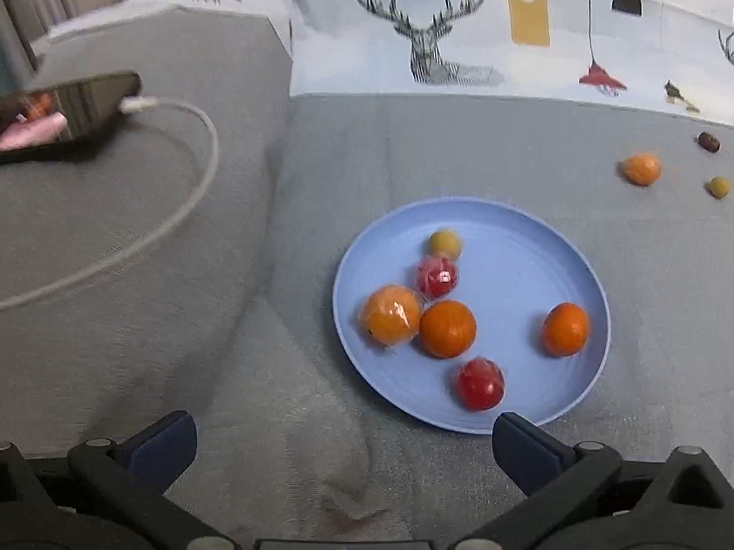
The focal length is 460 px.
Q1. Does the photo show a wrapped red fruit? True or false?
A1. true

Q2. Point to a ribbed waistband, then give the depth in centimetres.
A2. ribbed waistband not found

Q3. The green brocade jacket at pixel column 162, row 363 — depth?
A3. can't see any green brocade jacket

Q4. Point to a bare orange.
A4. column 447, row 328

Q5. Can the camera see the small yellow-green round fruit right now? True or false?
A5. true

Q6. Give the pixel coordinates of a plastic-wrapped orange.
A6. column 390, row 316

